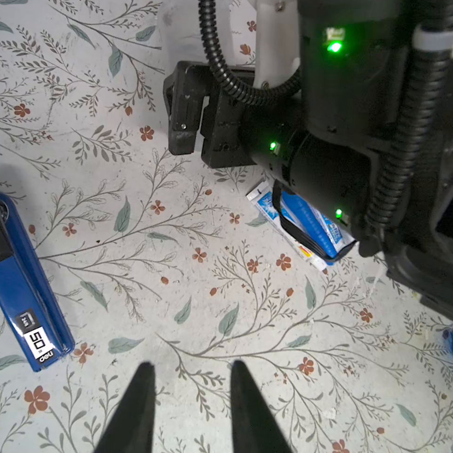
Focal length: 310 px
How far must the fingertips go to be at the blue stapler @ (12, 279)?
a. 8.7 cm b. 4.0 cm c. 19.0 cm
c
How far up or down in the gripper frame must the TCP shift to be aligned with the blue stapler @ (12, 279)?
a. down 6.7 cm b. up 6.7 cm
a
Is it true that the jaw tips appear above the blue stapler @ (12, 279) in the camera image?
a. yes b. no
b
